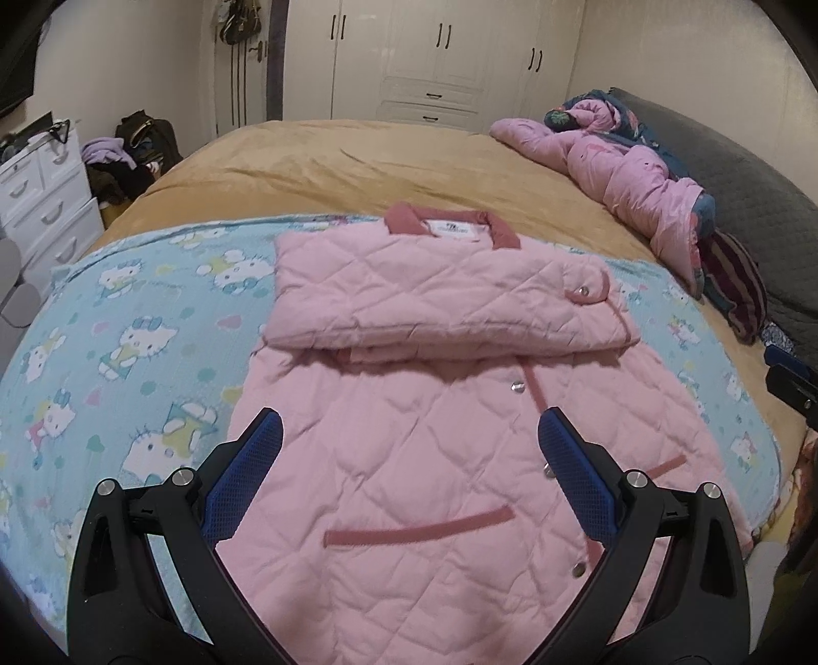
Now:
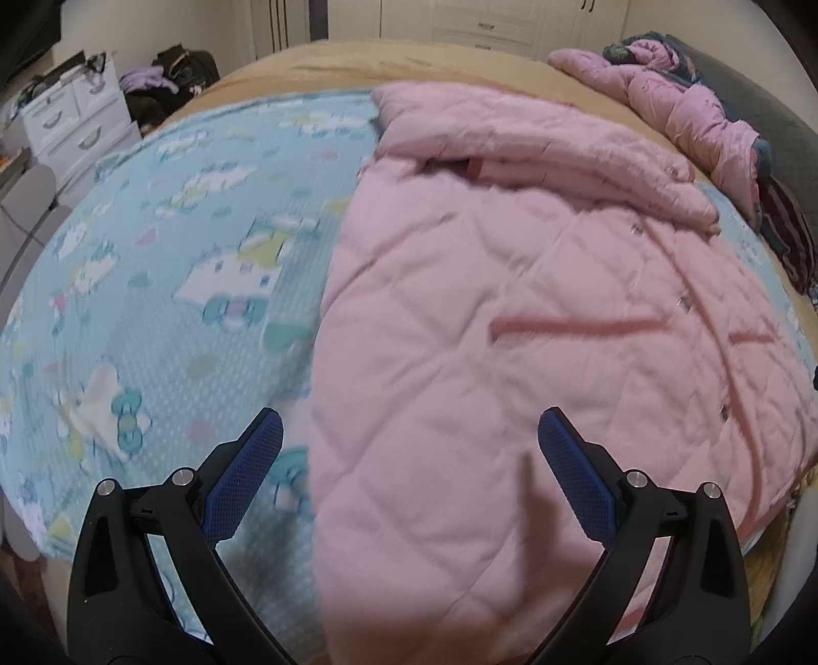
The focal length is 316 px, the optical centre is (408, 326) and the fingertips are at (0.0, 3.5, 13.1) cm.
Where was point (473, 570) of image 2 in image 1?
out of view
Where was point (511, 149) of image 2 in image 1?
[376, 338]
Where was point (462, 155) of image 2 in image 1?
[332, 346]
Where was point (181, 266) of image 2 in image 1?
[124, 438]
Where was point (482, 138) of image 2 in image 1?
[348, 330]
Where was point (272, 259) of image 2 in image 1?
[186, 447]
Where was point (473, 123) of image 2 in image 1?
[341, 312]
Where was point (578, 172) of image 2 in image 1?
[450, 344]
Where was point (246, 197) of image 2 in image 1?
[166, 371]
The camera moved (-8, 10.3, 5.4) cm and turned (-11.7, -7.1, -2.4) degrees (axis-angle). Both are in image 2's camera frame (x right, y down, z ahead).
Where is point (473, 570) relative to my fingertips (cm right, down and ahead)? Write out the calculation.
Same point in image 1: out of view, so can't triangulate
Depth by eye ≈ 9.3 cm
Right of the camera ≈ 2.5 cm
Down from the camera ≈ 9.4 cm
Offset = (right, down, depth) − fingertips = (2.5, 9.4, 9.3) − (0.0, 3.5, 13.1) = (2.5, 5.9, -3.8) cm
Between the fingers? no
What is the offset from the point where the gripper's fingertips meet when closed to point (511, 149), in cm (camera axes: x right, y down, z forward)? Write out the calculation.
Same point in image 1: (376, 338)
Lens distortion: too large to triangulate
Depth by eye ≈ 22.7 cm
Right of the camera ≈ 8.7 cm
Down from the camera ≈ -15.0 cm
Offset = (right, down, depth) − fingertips = (8.7, -15.0, 22.7) − (0.0, 3.5, 13.1) = (8.7, -18.5, 9.6) cm
Between the fingers? no
